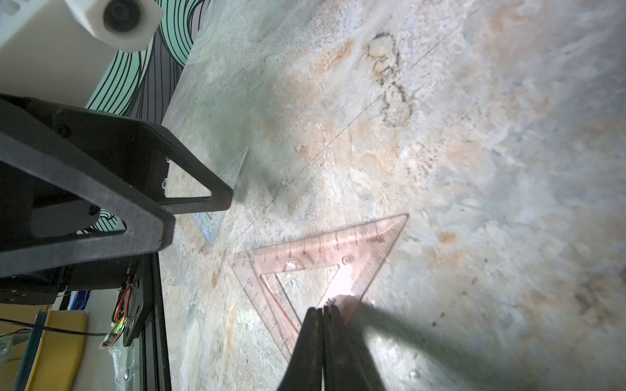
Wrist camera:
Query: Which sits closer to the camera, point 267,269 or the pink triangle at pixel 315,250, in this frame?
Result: The pink triangle at pixel 315,250.
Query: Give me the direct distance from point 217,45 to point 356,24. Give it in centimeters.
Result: 29.0 centimeters.
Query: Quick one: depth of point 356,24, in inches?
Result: 5.1 inches.
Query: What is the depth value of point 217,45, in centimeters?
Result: 33.1 centimeters.
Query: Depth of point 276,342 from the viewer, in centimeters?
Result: 11.7 centimeters.
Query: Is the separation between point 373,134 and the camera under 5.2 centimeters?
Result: Nope.
